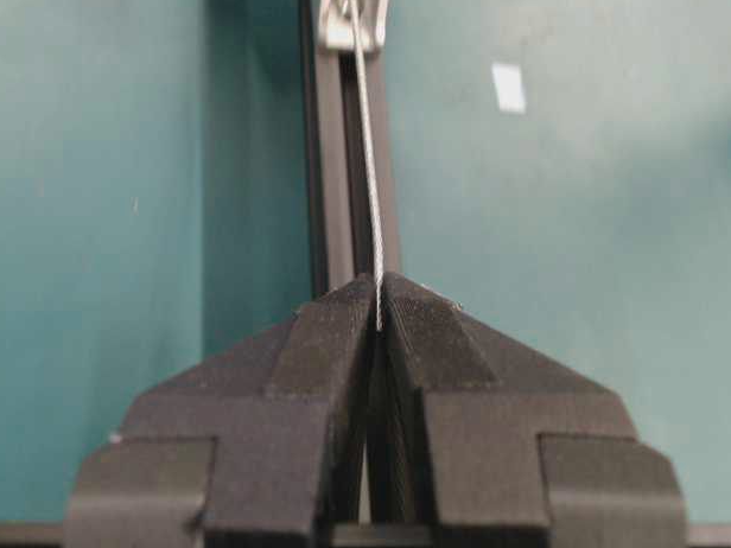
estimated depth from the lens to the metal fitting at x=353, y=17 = 20.9 centimeters
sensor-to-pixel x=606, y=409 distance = 9.2 centimeters
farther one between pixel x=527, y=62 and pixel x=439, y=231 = Pixel x=527, y=62
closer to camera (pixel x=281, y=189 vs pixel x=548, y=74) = Pixel x=281, y=189
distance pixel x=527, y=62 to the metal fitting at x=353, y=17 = 9.1 centimeters
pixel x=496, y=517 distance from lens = 8.5 centimeters
